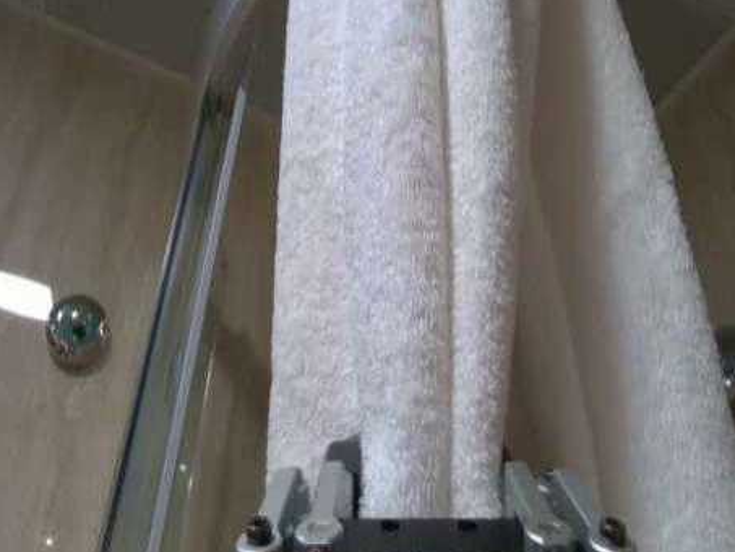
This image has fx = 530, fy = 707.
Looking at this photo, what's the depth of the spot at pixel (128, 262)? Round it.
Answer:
94 centimetres
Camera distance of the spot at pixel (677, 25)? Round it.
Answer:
101 centimetres
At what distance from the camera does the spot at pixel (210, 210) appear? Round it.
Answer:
52 centimetres
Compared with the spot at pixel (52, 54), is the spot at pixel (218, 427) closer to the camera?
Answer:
Yes
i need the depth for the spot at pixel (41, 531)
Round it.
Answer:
75 centimetres
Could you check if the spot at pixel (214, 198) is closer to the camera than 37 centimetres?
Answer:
No
